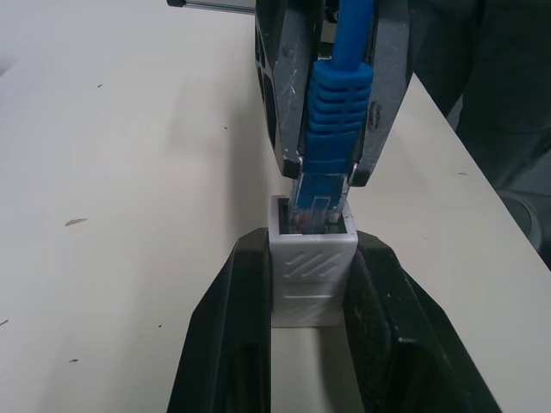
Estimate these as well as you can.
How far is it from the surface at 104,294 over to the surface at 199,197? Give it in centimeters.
4.6 cm.
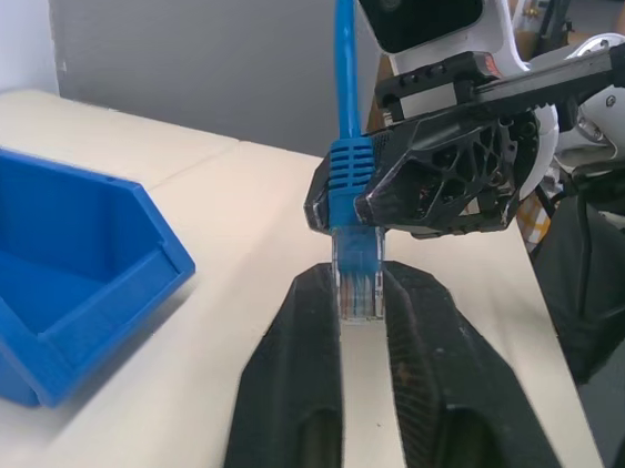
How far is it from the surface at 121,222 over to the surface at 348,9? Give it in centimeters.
22.1 cm.
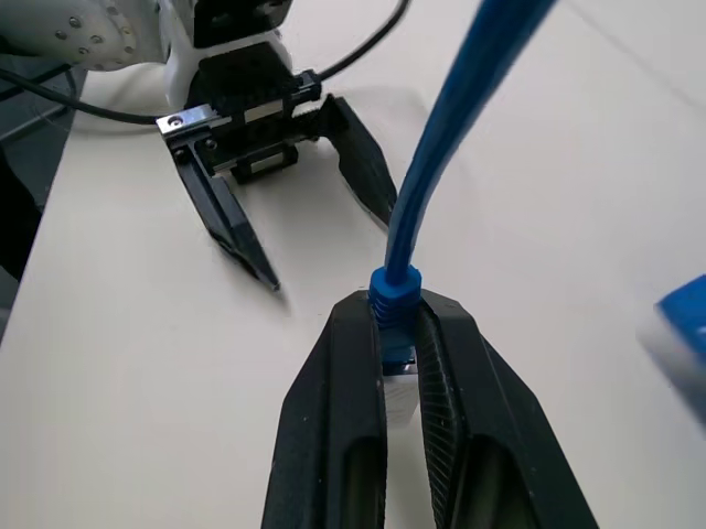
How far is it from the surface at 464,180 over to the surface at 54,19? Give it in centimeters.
22.8 cm.
